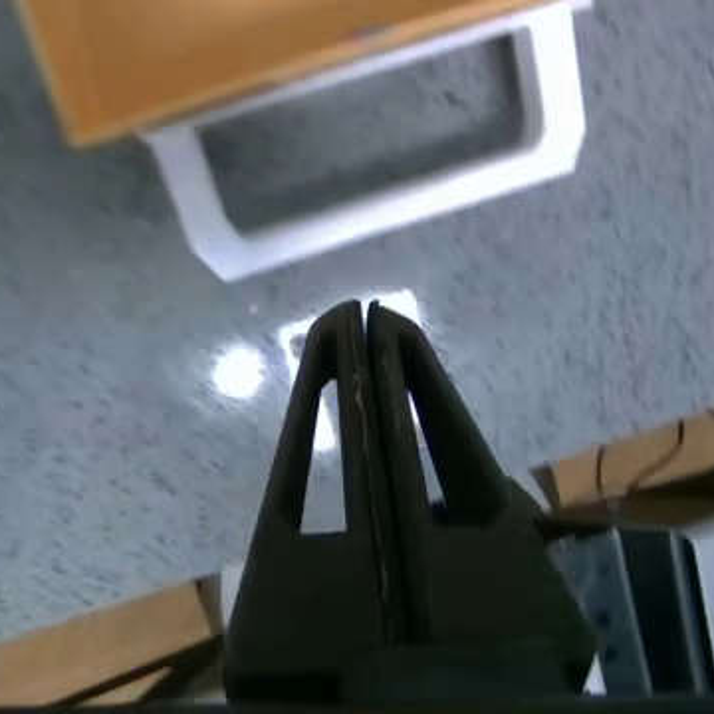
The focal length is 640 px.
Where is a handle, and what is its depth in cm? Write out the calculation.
Pixel: (238, 254)
Edge pixels: (177, 209), (577, 81)
Apparent size = sqrt((577 - 177)^2 + (209 - 81)^2) = 420 px
True size: about 14.5 cm
Depth = focal length * true size / apparent size = 640 * 14.5 / 420 = 22.1 cm
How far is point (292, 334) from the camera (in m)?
0.269
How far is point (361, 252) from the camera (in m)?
0.263
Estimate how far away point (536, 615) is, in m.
0.066
